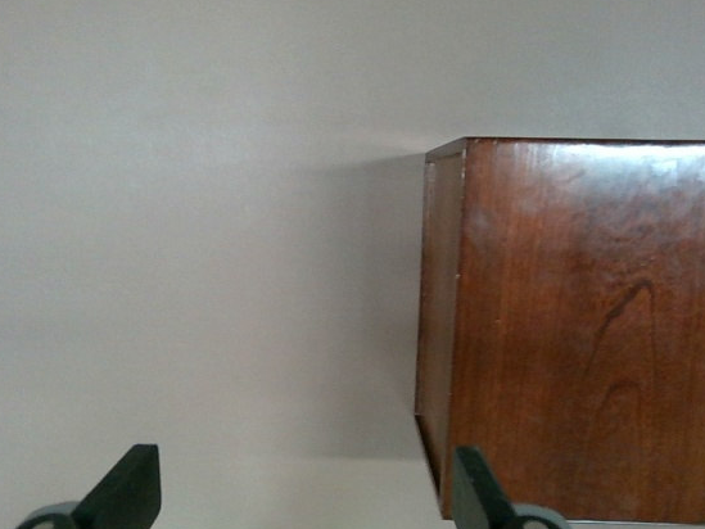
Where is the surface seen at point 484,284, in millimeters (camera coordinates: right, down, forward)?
(111, 17, 421)

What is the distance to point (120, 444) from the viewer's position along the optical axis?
668 millimetres

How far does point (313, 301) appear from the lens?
2.092 feet

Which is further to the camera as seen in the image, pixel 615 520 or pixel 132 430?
pixel 132 430

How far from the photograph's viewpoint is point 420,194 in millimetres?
617

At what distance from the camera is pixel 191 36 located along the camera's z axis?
0.588m

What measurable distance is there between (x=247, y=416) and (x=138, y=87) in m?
0.439

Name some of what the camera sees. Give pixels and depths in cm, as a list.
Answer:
- wooden box (582, 330): 42.6 cm

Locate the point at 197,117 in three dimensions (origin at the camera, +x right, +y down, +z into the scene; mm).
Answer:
(-188, -178, 602)

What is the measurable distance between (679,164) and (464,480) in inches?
15.10

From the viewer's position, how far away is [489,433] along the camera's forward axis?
441 mm

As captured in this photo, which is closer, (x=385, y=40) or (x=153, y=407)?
(x=385, y=40)

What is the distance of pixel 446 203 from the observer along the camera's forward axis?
1.564 ft

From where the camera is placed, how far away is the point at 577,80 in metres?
0.600

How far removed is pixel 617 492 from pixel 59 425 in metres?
0.681

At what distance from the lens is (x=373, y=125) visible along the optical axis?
0.605 meters

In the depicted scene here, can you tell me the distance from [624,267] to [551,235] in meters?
0.068

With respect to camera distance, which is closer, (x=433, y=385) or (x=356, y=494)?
(x=433, y=385)
